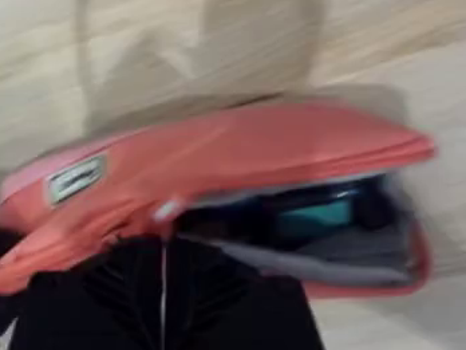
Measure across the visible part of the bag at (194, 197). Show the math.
True size ≈ 21.6 cm
Opposite edges: (2, 196), (407, 199)
Apparent size = sqrt((407 - 2)^2 + (199 - 196)^2) = 405 px
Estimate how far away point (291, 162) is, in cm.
20.5
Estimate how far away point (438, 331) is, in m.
0.31
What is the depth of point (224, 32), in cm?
26.0
